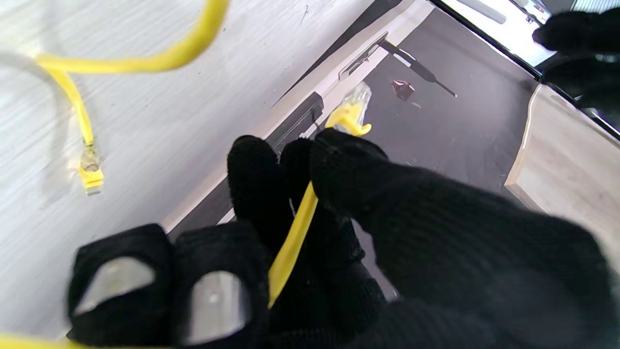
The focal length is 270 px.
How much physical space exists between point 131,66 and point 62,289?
0.268m

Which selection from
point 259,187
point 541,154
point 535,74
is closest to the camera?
point 259,187

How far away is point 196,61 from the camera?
0.217 meters

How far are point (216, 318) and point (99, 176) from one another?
19.2 centimetres

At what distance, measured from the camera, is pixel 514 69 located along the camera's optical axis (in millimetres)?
850

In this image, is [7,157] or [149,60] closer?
[7,157]

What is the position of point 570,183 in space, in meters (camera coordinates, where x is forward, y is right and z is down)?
(0.712, 0.723, 0.022)

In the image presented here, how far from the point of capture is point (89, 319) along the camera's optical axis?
6.5 cm

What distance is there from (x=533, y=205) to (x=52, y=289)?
899mm

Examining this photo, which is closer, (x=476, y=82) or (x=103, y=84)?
(x=103, y=84)

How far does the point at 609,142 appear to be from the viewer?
84.1 cm

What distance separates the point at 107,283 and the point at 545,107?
1.120 metres

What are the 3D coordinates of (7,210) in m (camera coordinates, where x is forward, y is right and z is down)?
(0.152, -0.177, 0.020)

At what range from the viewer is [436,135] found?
2.135 feet

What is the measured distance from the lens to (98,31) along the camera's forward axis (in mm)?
130

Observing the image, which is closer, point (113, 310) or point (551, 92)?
point (113, 310)

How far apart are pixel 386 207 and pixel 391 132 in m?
0.591

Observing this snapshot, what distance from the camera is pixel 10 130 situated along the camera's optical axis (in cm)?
12.5

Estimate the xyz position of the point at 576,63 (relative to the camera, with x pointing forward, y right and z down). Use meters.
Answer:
(0.175, 0.182, -0.076)

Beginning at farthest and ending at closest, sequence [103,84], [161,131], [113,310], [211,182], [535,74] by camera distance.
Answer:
[535,74] → [211,182] → [161,131] → [103,84] → [113,310]

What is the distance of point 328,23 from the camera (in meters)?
0.477

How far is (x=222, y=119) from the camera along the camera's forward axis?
350 mm

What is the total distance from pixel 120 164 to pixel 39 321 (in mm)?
220
